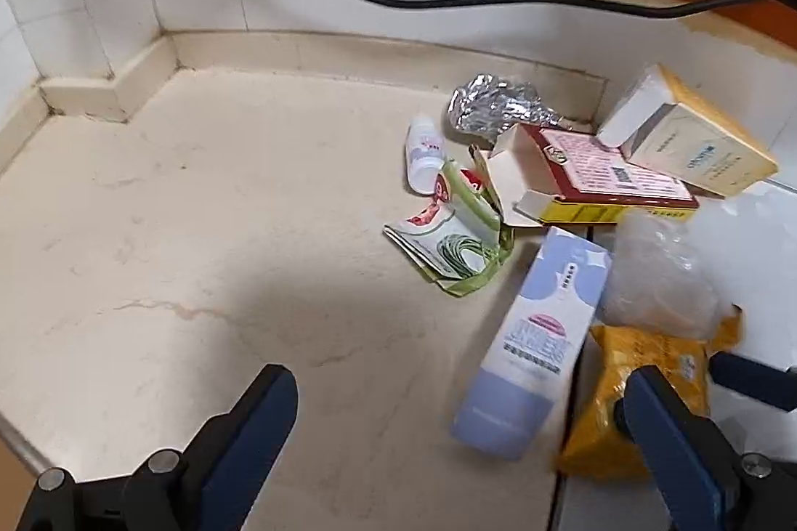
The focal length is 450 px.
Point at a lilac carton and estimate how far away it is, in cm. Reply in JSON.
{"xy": [536, 340], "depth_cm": 18.3}
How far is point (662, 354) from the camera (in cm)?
18.5
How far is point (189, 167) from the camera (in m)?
0.28
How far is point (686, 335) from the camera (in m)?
0.19
